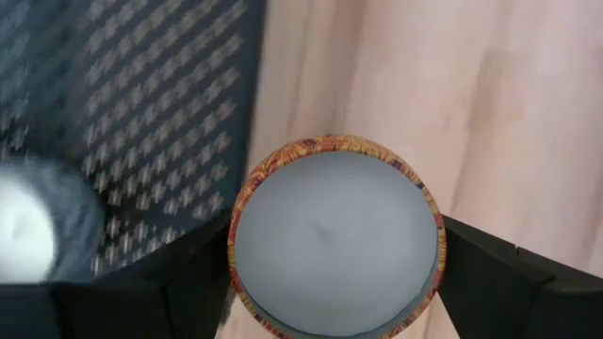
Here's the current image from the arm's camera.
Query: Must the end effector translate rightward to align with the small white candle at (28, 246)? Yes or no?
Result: No.
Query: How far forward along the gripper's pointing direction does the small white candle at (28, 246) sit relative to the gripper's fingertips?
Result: 1.7 cm.
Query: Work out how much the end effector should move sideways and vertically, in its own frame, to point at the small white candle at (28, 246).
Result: Left: 13.2 cm, down: 2.1 cm.
